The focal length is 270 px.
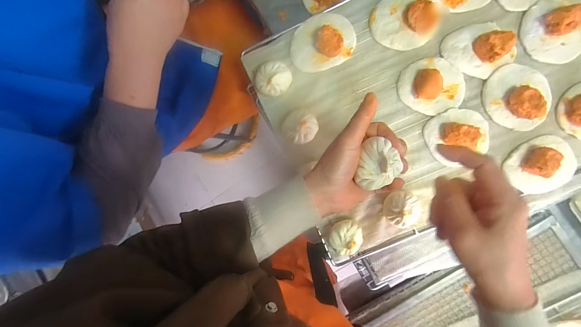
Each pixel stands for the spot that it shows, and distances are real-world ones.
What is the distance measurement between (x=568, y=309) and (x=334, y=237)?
403mm

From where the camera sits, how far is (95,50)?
35.0cm

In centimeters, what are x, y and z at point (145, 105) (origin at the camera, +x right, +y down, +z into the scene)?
(-18.4, -7.3, 34.8)

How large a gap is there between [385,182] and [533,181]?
306mm

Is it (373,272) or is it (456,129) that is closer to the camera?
(456,129)

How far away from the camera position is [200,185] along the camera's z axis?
124.4 centimetres

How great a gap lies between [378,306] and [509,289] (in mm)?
309

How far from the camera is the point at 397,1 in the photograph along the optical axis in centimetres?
41.5

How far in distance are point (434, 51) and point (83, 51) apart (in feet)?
1.583

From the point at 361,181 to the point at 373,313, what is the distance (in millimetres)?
326

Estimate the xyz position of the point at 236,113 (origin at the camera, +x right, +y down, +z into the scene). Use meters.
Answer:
(-0.120, -0.111, 0.605)

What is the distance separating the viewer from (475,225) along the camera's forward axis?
0.230 meters

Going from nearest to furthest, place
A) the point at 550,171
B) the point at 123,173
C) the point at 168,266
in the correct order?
the point at 168,266 < the point at 123,173 < the point at 550,171

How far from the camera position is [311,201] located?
0.287 meters

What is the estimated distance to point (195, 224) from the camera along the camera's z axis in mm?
275

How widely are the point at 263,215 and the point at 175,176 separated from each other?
3.463ft

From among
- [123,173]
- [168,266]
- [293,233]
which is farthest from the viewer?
[123,173]

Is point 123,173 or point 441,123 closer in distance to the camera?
point 123,173

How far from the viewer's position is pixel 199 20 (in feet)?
2.016

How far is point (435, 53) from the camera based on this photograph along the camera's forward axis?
41.7cm

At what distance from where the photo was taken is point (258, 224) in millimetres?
280

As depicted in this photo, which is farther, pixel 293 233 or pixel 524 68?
pixel 524 68

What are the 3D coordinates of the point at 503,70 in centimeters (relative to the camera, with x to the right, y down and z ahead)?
(31.7, -13.8, 40.9)
